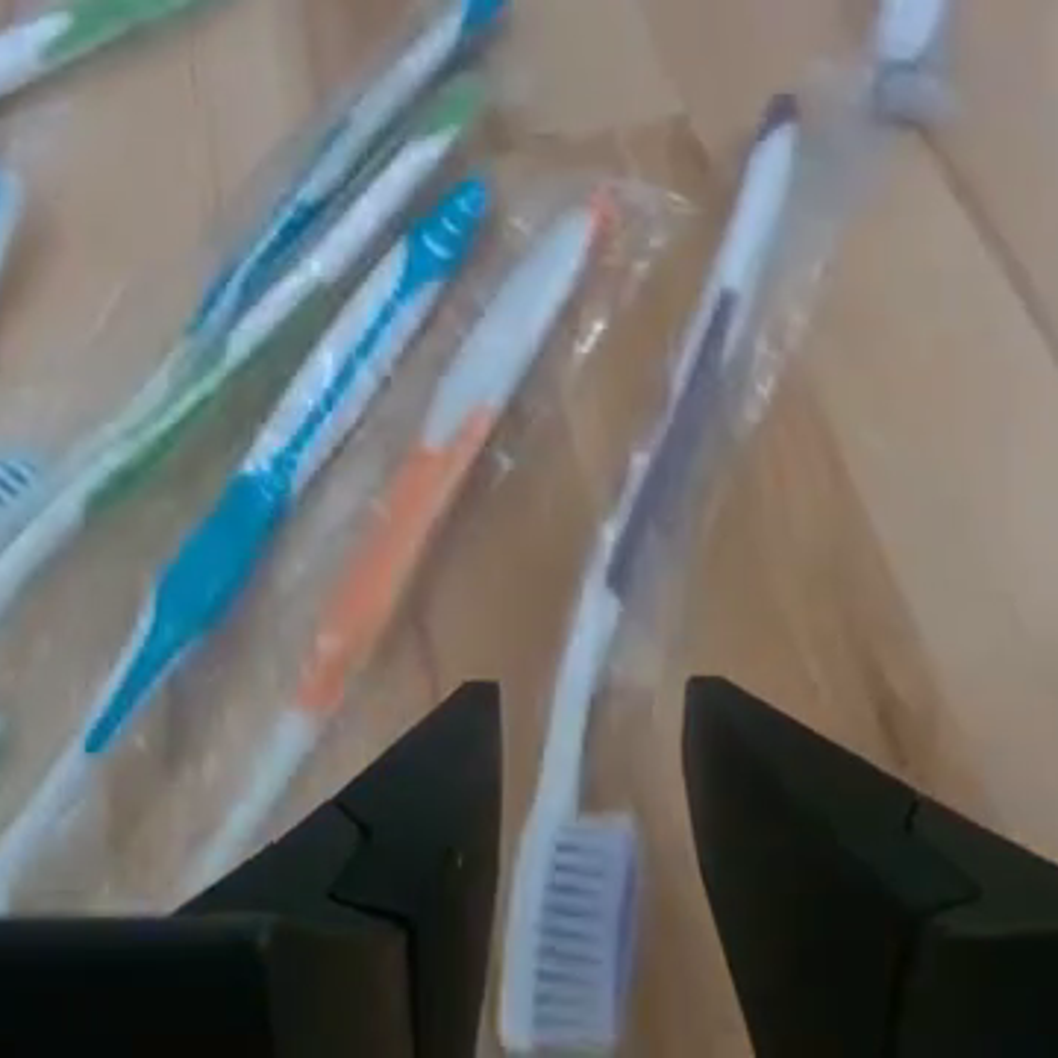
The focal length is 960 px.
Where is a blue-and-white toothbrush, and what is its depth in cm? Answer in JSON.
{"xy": [204, 577], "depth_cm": 16.1}
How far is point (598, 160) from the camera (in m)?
0.204
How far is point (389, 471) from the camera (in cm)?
16.9
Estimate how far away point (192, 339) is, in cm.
19.1
